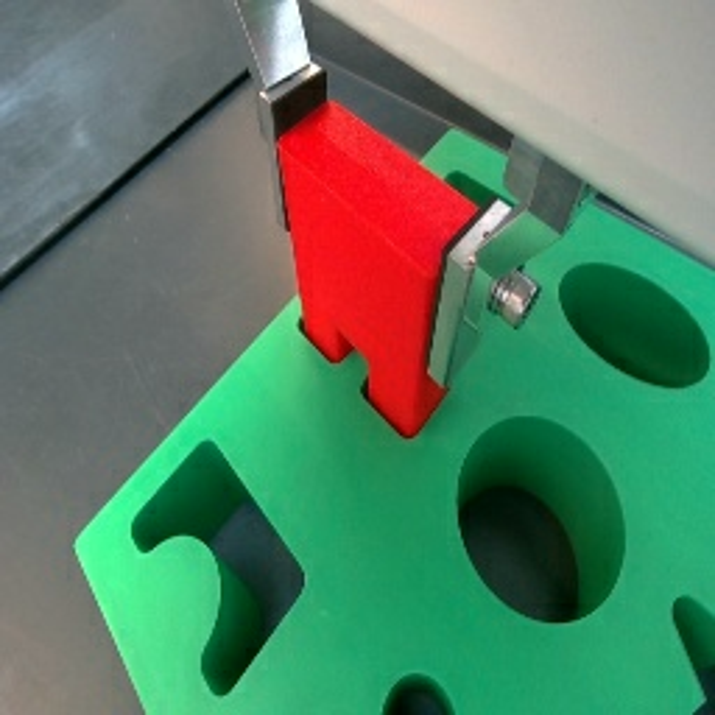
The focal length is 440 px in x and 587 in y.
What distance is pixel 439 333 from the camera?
12.2 cm

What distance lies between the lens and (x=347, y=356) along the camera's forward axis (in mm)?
177

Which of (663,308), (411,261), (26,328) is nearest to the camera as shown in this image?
(411,261)

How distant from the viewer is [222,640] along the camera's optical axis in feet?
0.48

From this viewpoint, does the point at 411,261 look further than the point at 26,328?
No

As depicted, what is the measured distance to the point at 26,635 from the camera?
20.0 cm

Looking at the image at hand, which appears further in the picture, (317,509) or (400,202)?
(317,509)

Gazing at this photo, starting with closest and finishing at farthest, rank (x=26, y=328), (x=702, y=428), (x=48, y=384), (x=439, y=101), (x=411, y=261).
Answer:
(x=411, y=261) → (x=702, y=428) → (x=48, y=384) → (x=26, y=328) → (x=439, y=101)

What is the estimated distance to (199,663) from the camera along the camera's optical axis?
0.14 m

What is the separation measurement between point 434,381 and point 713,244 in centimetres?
9.0

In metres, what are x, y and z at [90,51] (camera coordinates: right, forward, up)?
(-0.197, 0.328, 0.175)

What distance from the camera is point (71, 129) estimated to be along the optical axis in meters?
0.32

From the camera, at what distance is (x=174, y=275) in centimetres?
28.6

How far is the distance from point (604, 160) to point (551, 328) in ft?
0.37

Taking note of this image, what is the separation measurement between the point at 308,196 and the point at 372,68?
25.6 centimetres

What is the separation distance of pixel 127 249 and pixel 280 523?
8.86 inches

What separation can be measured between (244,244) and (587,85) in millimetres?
249

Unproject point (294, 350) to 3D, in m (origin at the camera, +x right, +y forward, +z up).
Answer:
(-0.023, 0.183, 0.002)

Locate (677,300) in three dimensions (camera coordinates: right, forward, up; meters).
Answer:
(0.129, 0.170, 0.017)

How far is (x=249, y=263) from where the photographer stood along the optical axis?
28.1 cm

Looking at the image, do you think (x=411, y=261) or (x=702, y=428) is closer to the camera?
(x=411, y=261)

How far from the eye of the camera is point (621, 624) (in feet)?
0.40
